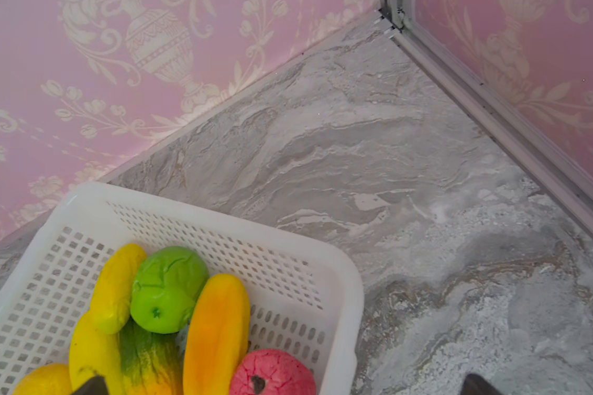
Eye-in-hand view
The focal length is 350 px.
1. The small dimpled yellow fruit at [43, 390] stays where it is. Does the long glossy yellow toy fruit at [221, 320] need to be moved left or right to reach it?
left
2. with the long glossy yellow toy fruit at [221, 320] as reference, is the small dimpled yellow fruit at [43, 390] up or down in the image
down
